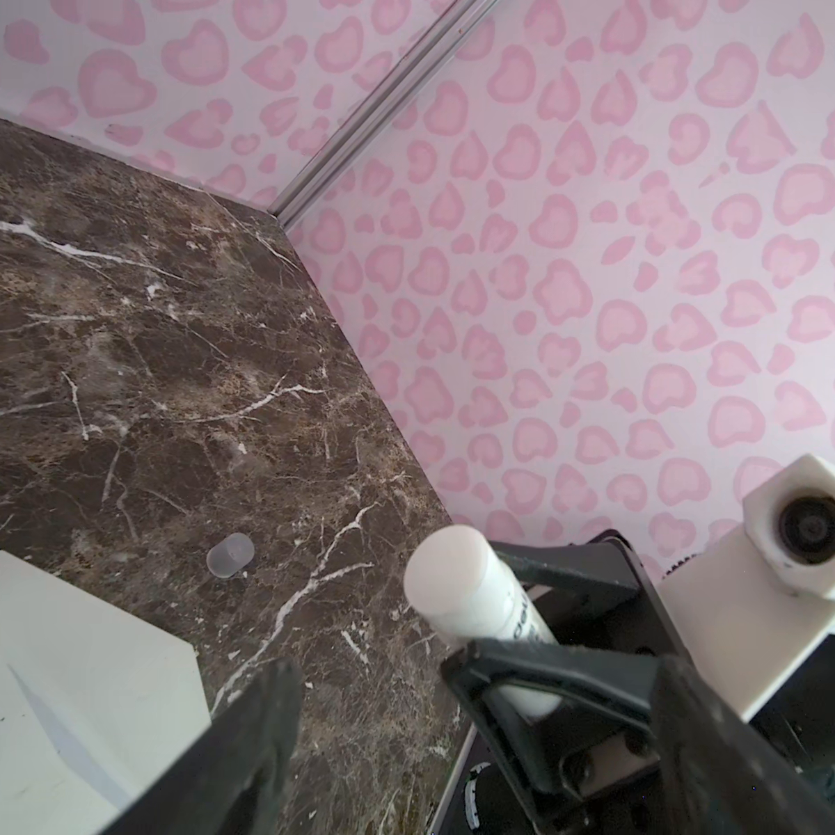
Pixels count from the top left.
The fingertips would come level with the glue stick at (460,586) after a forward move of 2.2 centimetres.
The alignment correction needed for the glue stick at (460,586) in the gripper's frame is 0.2 centimetres left and 0.3 centimetres up.
